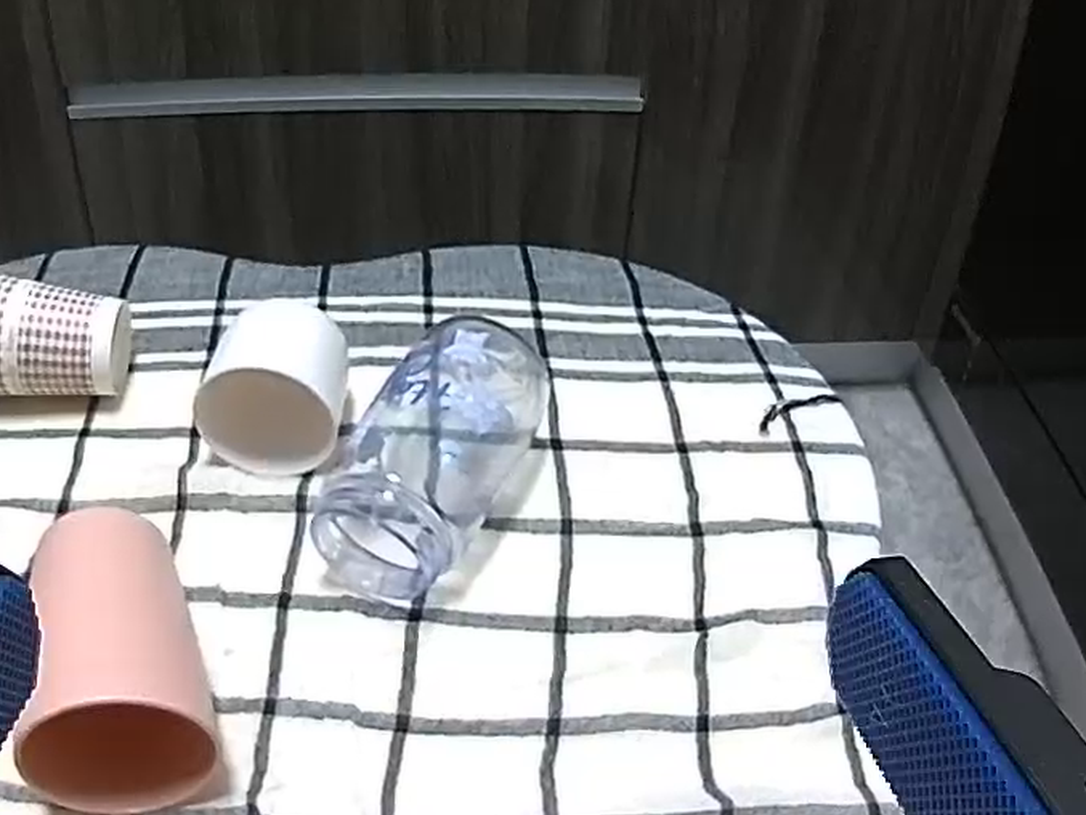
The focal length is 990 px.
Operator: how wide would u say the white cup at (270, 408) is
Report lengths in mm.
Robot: 64
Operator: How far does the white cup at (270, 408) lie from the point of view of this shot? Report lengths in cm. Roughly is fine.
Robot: 44
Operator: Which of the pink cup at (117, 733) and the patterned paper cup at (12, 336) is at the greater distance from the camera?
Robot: patterned paper cup
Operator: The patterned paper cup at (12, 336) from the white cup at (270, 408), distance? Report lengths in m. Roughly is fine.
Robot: 0.15
